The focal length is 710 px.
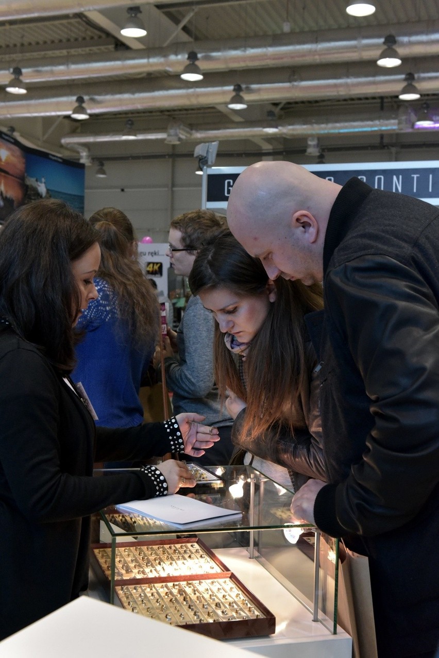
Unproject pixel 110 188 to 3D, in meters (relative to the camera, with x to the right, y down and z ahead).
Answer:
(-2.55, -3.26, 16.56)

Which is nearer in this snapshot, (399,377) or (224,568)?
(399,377)

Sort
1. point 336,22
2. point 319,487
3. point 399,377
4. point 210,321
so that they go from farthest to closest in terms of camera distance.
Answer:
point 336,22, point 210,321, point 319,487, point 399,377

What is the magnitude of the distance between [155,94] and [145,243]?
262 centimetres

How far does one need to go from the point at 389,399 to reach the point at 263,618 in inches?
20.1

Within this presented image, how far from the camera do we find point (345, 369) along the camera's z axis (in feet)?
3.97

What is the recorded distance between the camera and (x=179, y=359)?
10.4 ft

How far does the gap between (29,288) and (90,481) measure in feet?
1.31

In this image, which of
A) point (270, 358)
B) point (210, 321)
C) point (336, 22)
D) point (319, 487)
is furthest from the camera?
point (336, 22)

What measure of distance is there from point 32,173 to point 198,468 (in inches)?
245

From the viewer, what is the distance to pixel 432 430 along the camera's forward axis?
3.43 feet

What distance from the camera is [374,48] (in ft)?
25.2

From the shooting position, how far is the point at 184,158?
618 inches

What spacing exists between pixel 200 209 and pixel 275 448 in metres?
1.69

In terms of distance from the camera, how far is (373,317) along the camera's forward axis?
108cm

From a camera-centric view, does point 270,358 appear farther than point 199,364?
No

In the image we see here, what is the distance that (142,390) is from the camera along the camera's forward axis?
124 inches

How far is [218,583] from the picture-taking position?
1.39m

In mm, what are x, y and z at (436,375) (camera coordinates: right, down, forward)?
(318, 69, 1046)

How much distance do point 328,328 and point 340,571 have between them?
1.47ft

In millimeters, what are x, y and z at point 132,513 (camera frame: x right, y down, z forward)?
(-168, 356, 1371)

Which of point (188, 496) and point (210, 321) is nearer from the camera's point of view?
point (188, 496)

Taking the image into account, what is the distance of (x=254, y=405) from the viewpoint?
181cm
